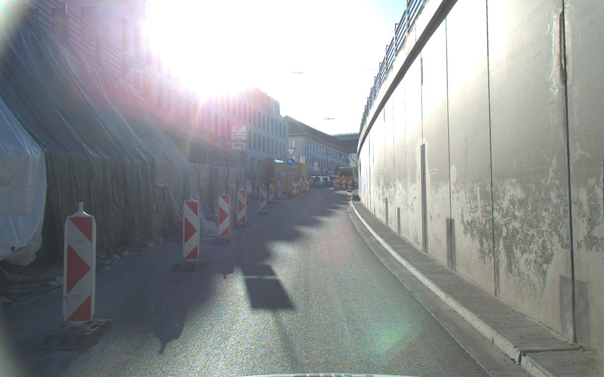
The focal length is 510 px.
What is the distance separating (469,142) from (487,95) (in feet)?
3.05

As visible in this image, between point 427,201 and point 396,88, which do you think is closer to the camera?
point 427,201

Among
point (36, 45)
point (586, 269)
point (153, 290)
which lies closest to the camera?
point (586, 269)

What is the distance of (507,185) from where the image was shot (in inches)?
246

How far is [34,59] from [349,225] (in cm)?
1083

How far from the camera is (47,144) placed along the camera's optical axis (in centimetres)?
793

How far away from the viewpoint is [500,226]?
6492mm

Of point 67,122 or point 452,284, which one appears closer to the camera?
point 452,284

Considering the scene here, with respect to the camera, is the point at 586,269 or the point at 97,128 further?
the point at 97,128

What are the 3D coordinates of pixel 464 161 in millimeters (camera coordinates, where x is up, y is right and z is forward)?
(357, 2463, 7948)

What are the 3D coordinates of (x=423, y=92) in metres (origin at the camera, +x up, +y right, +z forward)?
(1.87, 2.45, 10.70)

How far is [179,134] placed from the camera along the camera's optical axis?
23.3m

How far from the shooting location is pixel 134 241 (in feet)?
35.9

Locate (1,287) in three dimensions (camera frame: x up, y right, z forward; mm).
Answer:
(-1244, -3896, 6476)

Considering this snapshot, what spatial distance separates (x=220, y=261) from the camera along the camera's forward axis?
996cm

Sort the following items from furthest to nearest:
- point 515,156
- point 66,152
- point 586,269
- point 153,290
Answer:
point 66,152, point 153,290, point 515,156, point 586,269

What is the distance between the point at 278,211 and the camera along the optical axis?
23.8m

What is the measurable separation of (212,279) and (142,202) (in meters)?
4.16

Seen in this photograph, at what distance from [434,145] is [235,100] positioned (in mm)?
66385

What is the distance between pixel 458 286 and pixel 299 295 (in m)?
2.27

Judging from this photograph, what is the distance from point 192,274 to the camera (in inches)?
341

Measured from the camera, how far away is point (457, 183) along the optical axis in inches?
328

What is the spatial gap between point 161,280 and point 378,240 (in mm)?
6813
